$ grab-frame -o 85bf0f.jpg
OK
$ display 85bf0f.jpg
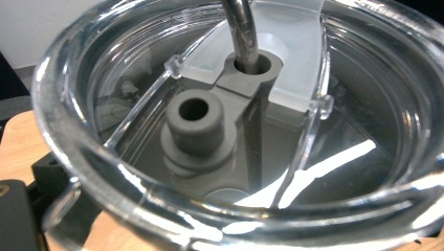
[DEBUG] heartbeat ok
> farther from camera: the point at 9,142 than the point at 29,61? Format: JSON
{"answer": false}
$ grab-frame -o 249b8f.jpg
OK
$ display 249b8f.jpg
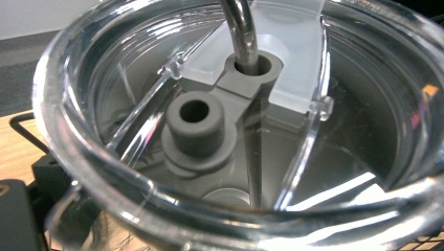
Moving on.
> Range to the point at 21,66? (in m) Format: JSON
{"answer_m": 1.24}
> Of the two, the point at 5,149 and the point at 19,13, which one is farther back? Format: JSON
{"answer": "point at 19,13"}
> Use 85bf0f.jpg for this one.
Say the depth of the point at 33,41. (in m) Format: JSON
{"answer_m": 1.35}
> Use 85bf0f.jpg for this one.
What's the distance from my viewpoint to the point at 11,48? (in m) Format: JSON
{"answer_m": 1.33}
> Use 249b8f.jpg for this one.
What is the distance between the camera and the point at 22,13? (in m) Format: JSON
{"answer_m": 1.22}
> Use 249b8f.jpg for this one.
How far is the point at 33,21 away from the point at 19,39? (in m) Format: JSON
{"answer_m": 0.14}
